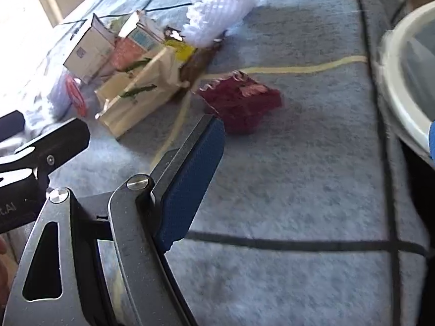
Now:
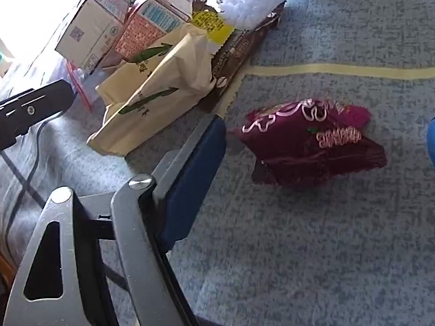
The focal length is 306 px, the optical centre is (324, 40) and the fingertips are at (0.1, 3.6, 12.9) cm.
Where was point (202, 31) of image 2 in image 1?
[173, 49]
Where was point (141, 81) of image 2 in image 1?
[131, 81]
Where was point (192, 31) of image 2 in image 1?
[167, 47]
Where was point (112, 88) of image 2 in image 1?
[107, 90]
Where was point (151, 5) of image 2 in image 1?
[138, 31]
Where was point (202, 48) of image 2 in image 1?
[173, 60]
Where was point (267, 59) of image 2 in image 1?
[215, 69]
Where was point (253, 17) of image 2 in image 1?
[206, 39]
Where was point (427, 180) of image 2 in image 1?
[316, 125]
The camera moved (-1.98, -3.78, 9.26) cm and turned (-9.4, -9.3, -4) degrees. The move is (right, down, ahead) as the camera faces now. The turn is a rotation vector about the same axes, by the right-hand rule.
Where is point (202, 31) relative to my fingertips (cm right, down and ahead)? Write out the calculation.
Same point in image 1: (173, 49)
Lens distortion: large, but it mostly cancels out here
Corrected for the turn = (173, 49) rotated by (9.4, 9.3, 4) degrees = (231, -9)
Shift in y = -9 - 31 = -40 px
Pixels from centre = -9 - 40 = -49 px
Depth = (focal length * move down - pixels from centre * move ahead) / shift = (306 * (-3.78) - (-49) * 9.26) / (-40) = (-1156.68 - (-453.74)) / (-40) = -702.94 / (-40) = 17.6 cm
Right of the camera: about -7.4 cm
Down from the camera: about -0.5 cm
Offset = (right, down, depth) - fingertips = (-7.4, -0.5, 17.6) - (0.1, 3.6, 12.9) = (-7.5, -4.1, 4.7) cm
Would the fingertips close on that exact spot? no
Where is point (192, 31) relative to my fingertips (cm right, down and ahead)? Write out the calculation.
Same point in image 1: (167, 47)
Lens distortion: large, but it mostly cancels out here
Corrected for the turn = (167, 47) rotated by (9.4, 9.3, 4) degrees = (226, -11)
Shift in y = -11 - 31 = -42 px
Pixels from centre = -11 - 40 = -51 px
Depth = (focal length * move down - pixels from centre * move ahead) / shift = (306 * (-3.78) - (-51) * 9.26) / (-42) = (-1156.68 - (-472.26)) / (-42) = -684.42 / (-42) = 16.3 cm
Right of the camera: about -7.6 cm
Down from the camera: about -0.5 cm
Offset = (right, down, depth) - fingertips = (-7.6, -0.5, 16.3) - (0.1, 3.6, 12.9) = (-7.7, -4.1, 3.4) cm
Would the fingertips close on that exact spot? no
